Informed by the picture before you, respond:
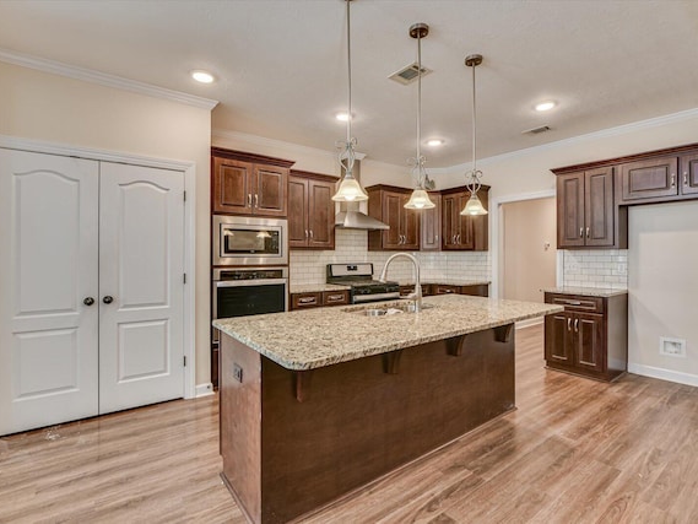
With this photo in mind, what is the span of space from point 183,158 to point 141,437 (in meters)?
2.28

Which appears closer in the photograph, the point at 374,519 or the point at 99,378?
the point at 374,519

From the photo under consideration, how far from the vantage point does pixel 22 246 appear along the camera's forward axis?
2.82 m

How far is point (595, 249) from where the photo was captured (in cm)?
407

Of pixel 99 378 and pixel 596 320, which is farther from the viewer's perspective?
pixel 596 320

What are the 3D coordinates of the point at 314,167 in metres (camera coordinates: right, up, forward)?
(-0.46, 1.28, 5.11)

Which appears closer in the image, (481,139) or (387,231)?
(481,139)

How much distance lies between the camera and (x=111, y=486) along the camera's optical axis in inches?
86.1

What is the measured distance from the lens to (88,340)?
10.0ft

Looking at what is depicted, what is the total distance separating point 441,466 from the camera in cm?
230

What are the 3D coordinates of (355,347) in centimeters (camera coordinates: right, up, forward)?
(3, -36, 157)

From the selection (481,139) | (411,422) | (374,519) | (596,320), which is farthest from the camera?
(481,139)

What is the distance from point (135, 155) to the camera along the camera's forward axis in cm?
320

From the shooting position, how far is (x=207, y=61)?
2.82 meters

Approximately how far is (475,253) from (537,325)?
2.09m

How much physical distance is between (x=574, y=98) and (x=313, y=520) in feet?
12.6

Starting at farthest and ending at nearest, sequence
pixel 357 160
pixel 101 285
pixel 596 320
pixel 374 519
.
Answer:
pixel 357 160, pixel 596 320, pixel 101 285, pixel 374 519

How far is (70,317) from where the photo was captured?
298 centimetres

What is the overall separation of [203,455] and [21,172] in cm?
239

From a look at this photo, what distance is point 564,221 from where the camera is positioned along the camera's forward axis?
4.24 m

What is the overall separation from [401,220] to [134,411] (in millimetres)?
3984

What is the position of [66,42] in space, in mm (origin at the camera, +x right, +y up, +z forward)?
(-1892, 1477, 2614)

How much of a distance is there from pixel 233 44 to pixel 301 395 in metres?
2.32
